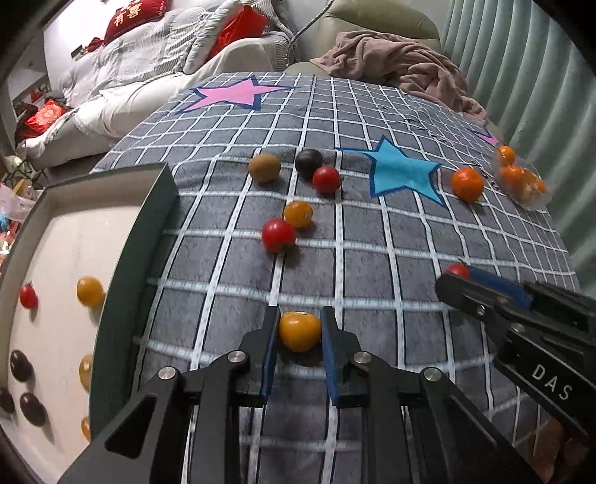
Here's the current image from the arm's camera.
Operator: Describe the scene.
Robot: A black gripper reaches over a grey checked cloth with small round fruits and colourful star shapes on it. A tray with more fruits is on the left, and a clear container of orange fruits and another robot gripper are on the right. A sofa with red cushions and a green chair with a blanket are in the background.
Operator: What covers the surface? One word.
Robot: Cloth
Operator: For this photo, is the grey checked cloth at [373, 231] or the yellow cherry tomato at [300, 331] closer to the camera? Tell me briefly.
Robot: It's the yellow cherry tomato.
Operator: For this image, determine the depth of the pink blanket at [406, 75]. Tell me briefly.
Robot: Somewhere near 24.1 inches.
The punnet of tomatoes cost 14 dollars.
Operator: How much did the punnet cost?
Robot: 14 dollars
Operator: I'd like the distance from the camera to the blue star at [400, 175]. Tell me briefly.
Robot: 8.2 inches.
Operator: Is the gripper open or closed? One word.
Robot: Open
